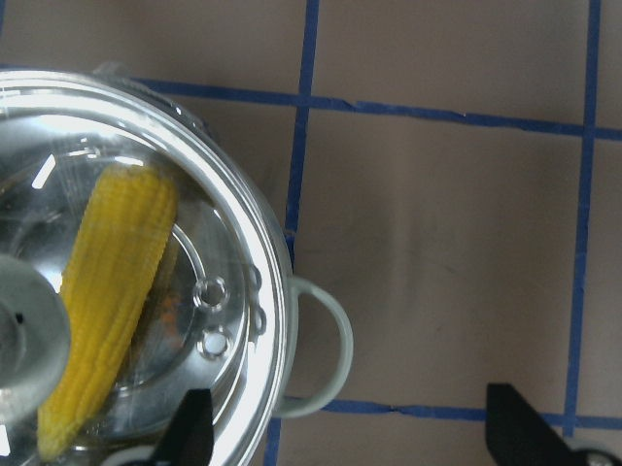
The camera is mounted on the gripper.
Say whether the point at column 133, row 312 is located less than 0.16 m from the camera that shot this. No
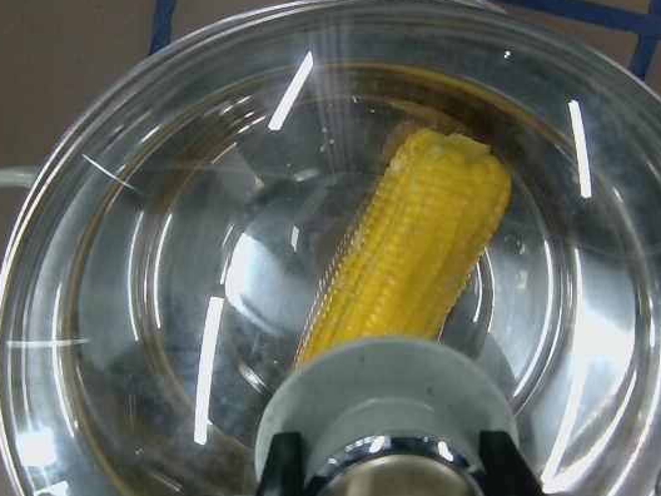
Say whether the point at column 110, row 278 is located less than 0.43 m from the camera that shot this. Yes
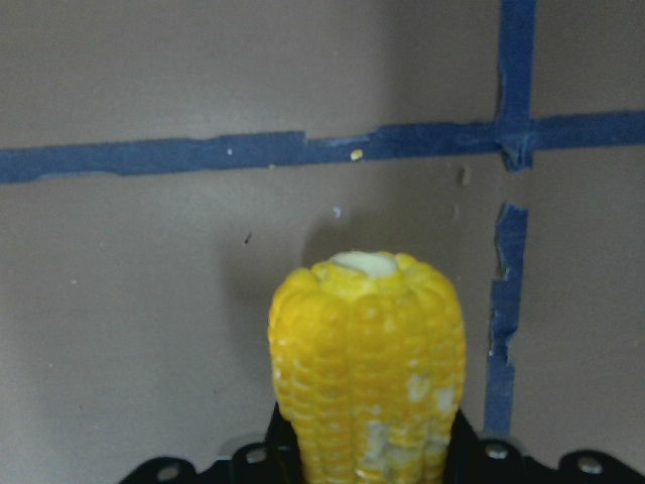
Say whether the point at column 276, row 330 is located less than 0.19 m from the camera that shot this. Yes
